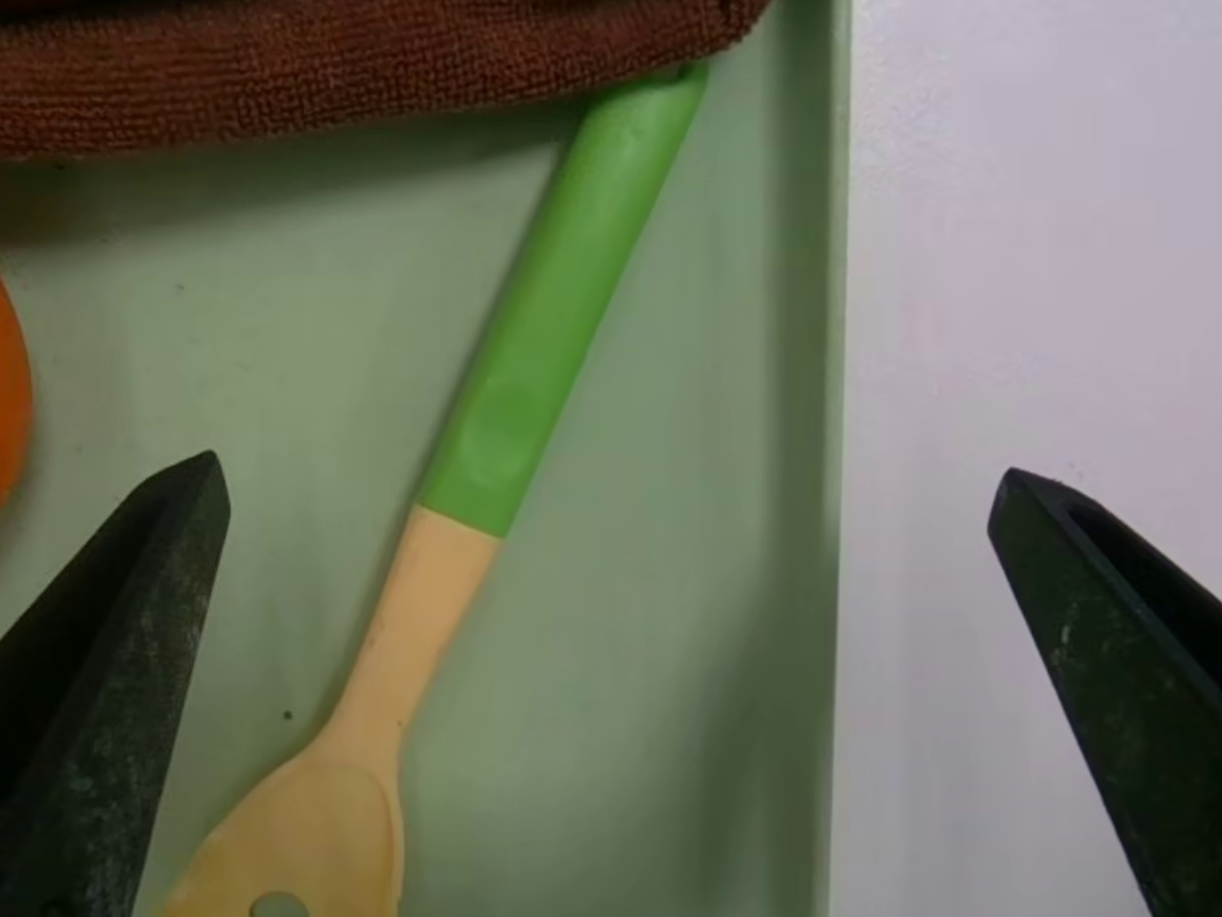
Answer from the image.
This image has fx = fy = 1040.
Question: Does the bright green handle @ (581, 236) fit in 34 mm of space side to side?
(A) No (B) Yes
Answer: B

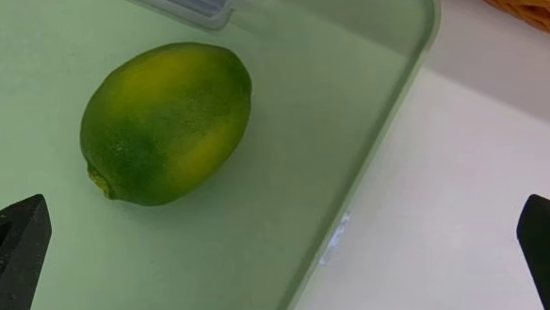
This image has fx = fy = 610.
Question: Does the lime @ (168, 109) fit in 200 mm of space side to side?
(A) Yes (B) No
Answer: A

